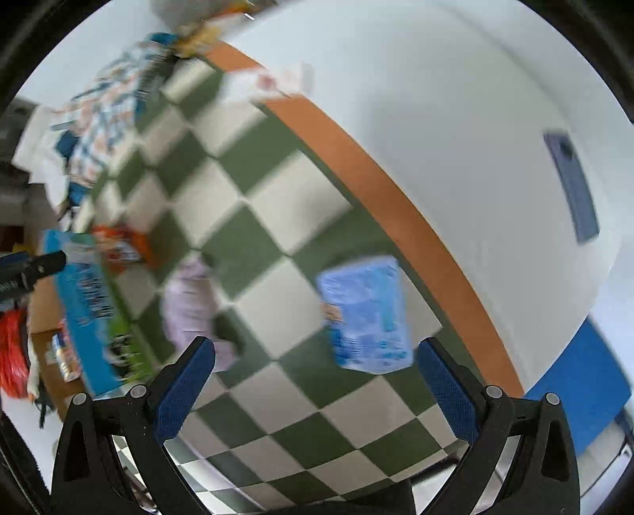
<question>Is the gap between the camera and the spot at pixel <441, 281> smaller than 50 centimetres?</question>
<answer>Yes</answer>
<question>Is the gap between the camera and the spot at pixel <476, 111> smaller than 9.9 centimetres?</question>
<answer>No</answer>
<question>Is the gap between the camera and the spot at pixel <247, 111> smaller than 46 centimetres?</question>
<answer>Yes</answer>
<question>Is the gap between the camera and the spot at pixel <478, 263> smaller than 10 centimetres?</question>
<answer>No</answer>
<question>Is the gap between the camera and the spot at pixel <329, 220> smaller than 8.7 centimetres?</question>
<answer>No</answer>
<question>Is the gap between the camera and the spot at pixel <474, 240> smaller than 50 centimetres?</question>
<answer>Yes</answer>
<question>Looking at this photo, what's the depth of the spot at pixel <512, 318> (centimeters)? Just the number.</question>
<answer>18.8</answer>
